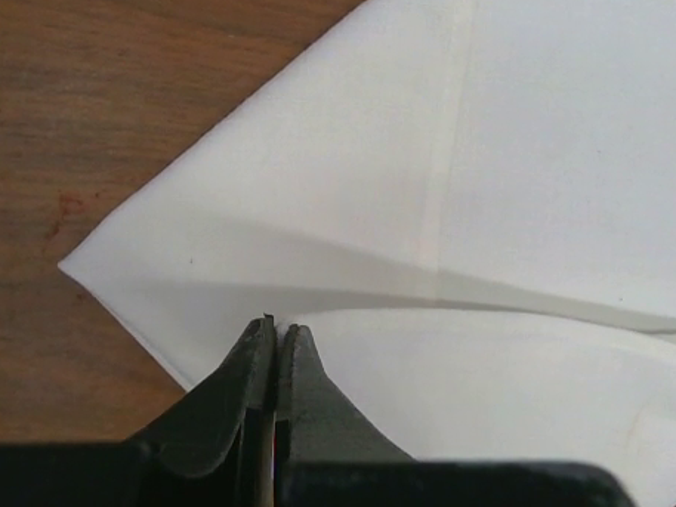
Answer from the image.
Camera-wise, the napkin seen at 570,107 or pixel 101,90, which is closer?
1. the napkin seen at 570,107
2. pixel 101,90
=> 2.
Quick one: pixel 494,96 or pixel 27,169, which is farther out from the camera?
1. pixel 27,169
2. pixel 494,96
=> 2.
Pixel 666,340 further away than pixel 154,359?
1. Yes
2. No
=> 1.
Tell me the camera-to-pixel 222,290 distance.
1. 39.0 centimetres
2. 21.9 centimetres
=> 2.
